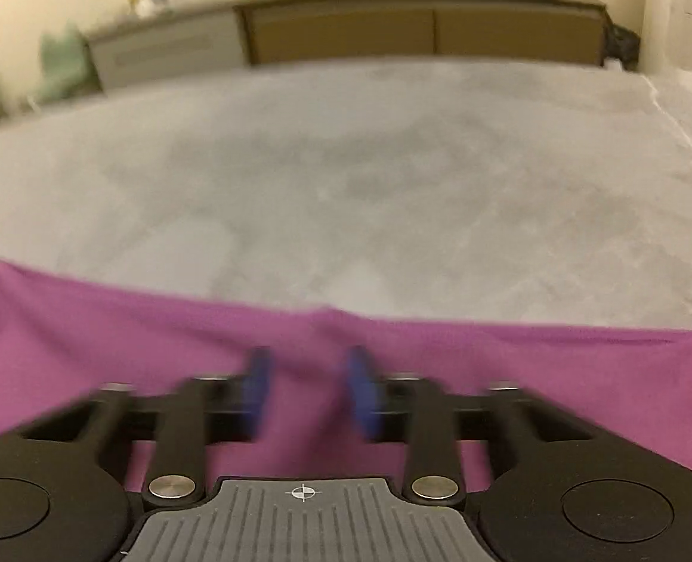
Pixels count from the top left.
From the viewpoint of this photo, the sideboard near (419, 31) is 116.1 cm away.
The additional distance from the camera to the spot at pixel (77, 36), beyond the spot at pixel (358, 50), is 26.0 cm.
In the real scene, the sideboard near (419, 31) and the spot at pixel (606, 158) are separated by 96.7 cm, point to point.
